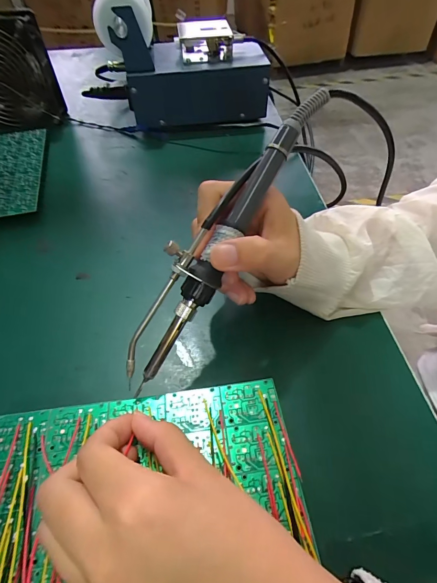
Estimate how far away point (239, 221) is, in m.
0.18
